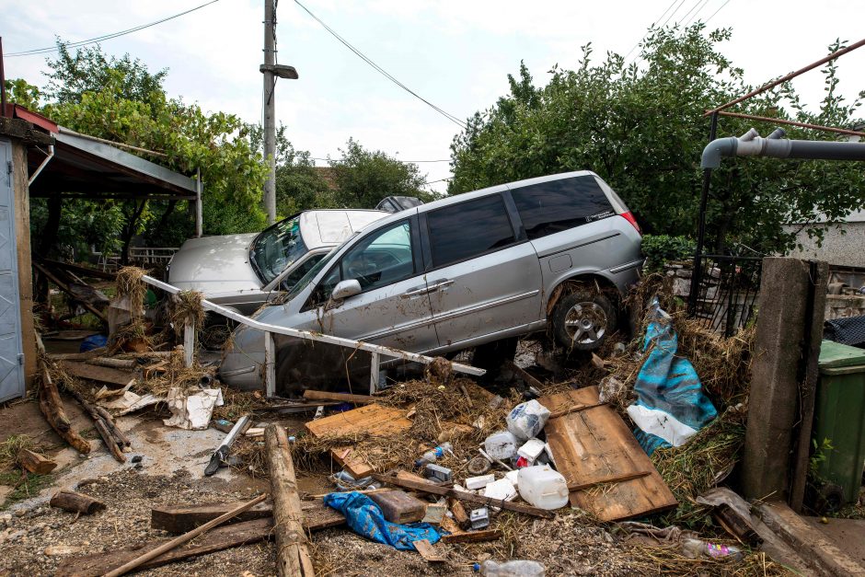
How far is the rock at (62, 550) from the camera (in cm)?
351.8
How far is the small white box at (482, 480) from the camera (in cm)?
451.6
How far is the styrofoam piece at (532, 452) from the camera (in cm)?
480.1
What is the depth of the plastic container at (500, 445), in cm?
494.1
